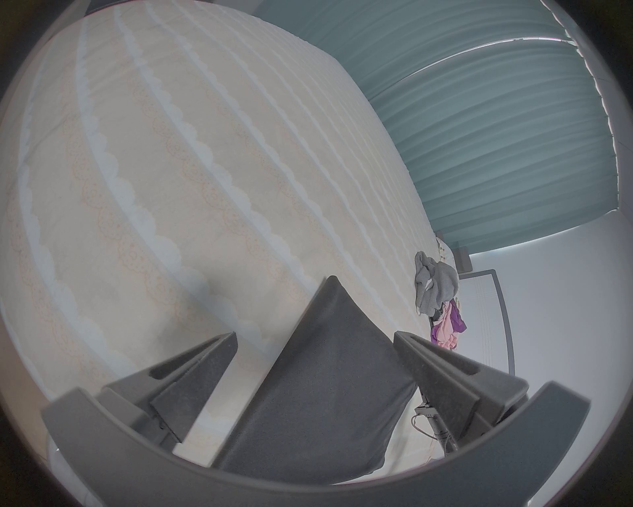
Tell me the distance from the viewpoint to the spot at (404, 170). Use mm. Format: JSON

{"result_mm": 891}

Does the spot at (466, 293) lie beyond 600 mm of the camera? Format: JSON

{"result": true}

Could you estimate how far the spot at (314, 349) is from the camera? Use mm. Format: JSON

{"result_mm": 157}

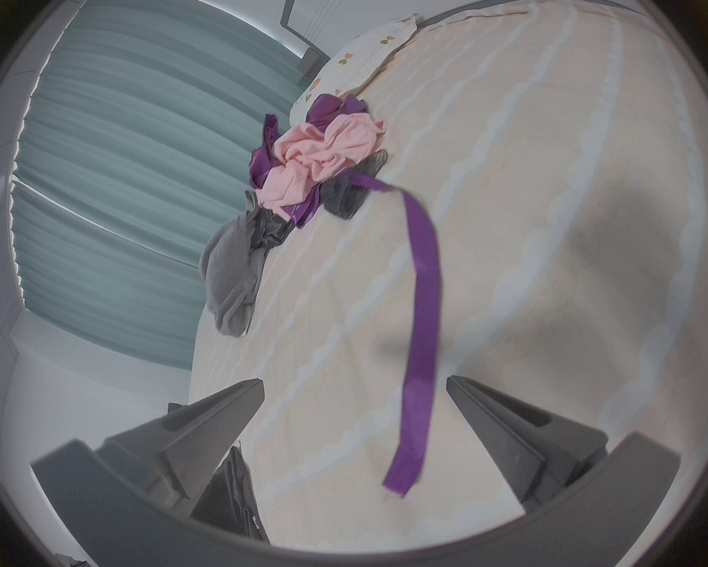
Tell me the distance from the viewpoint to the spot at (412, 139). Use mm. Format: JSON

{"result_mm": 179}

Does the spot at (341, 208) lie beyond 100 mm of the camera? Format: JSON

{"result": true}

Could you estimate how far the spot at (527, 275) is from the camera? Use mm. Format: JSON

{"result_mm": 83}

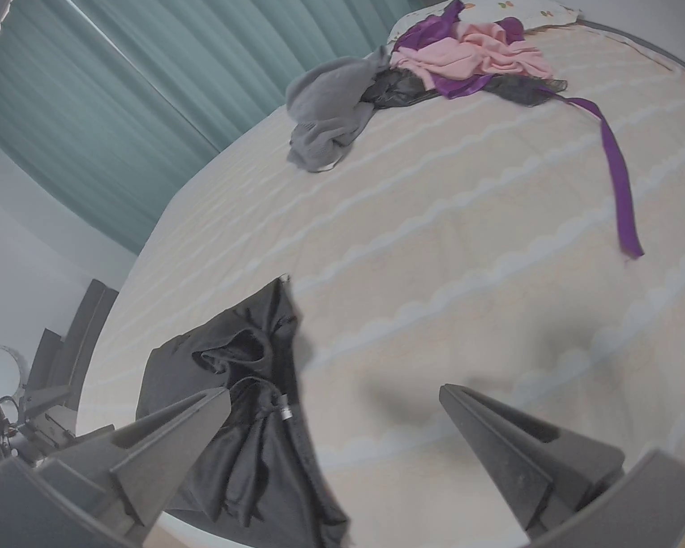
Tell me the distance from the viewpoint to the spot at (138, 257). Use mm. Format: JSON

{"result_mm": 893}

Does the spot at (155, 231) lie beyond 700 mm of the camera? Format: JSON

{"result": true}

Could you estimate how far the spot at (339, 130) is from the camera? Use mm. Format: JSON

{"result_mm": 317}

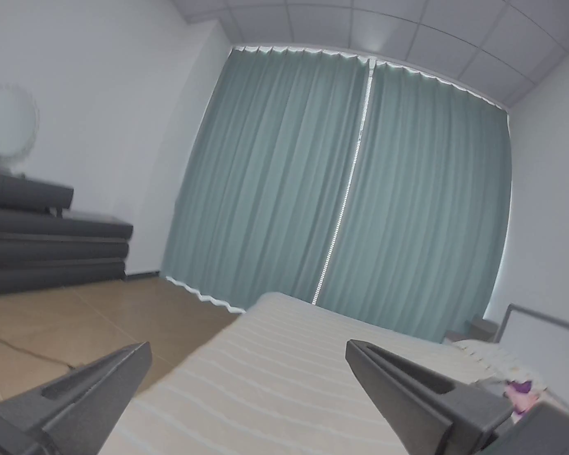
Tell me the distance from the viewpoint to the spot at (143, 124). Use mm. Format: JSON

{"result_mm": 1732}

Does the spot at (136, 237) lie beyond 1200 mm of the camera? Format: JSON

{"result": true}

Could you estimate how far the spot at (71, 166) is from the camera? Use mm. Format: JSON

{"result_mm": 1173}

